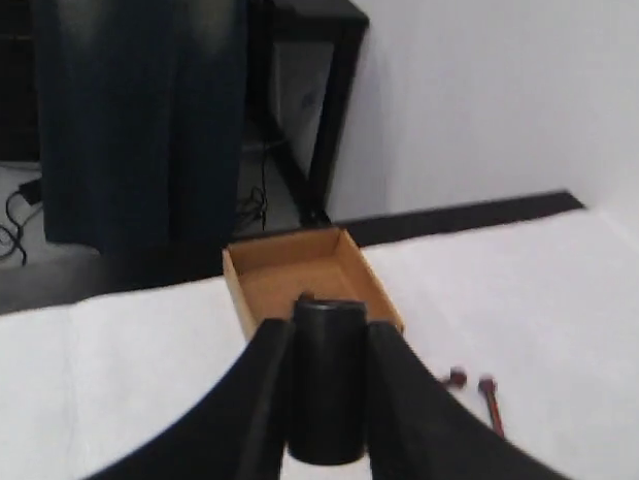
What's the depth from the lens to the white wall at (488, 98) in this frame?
It's roughly 102.2 cm from the lens.
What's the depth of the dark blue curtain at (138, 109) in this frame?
It's roughly 97.0 cm from the lens.
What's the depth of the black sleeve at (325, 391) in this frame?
It's roughly 11.2 cm from the lens.
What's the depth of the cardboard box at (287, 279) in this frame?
It's roughly 60.2 cm from the lens.
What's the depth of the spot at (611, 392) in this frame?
It's roughly 56.9 cm from the lens.
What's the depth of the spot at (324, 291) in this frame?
It's roughly 59.9 cm from the lens.
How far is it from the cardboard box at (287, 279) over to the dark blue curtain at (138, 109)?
They're about 56.2 cm apart.
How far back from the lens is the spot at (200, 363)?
Estimated at 50.3 cm.
